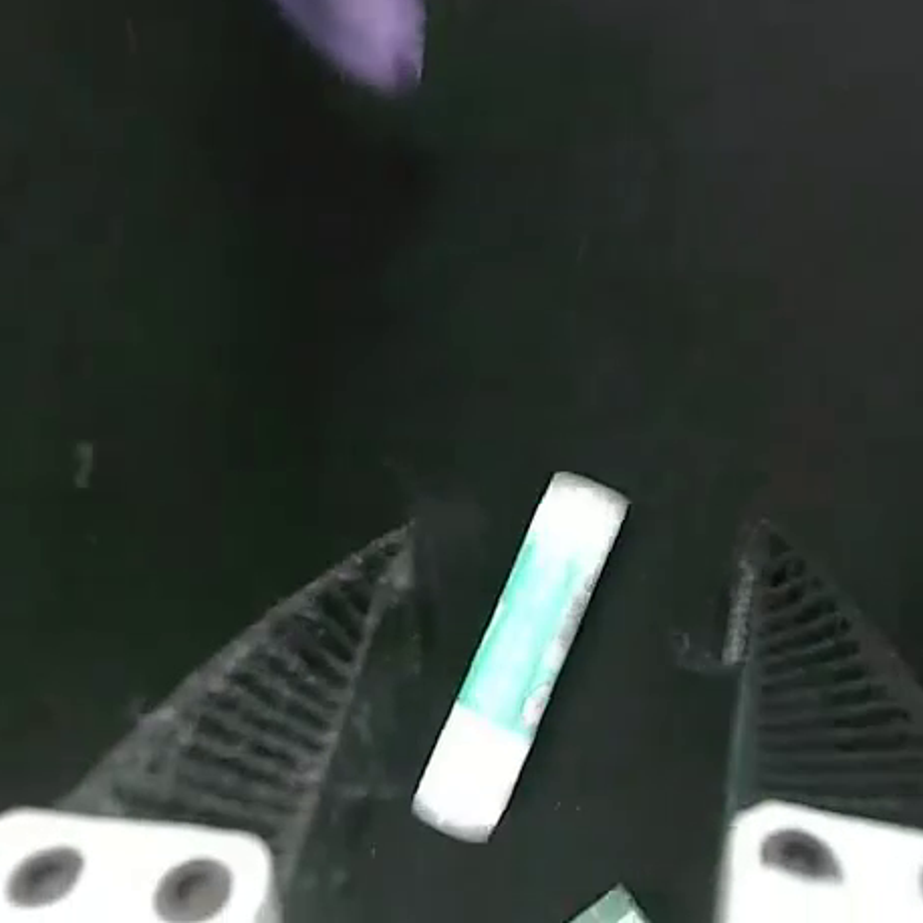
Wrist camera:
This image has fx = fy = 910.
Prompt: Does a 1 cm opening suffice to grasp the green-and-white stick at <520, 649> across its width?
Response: no

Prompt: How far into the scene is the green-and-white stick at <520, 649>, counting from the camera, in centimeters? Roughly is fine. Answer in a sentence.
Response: From the lens, the green-and-white stick at <520, 649> is about 22 cm away.

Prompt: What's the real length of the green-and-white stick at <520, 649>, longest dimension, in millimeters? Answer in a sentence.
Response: The longest visible dimension of the green-and-white stick at <520, 649> is 92 mm.

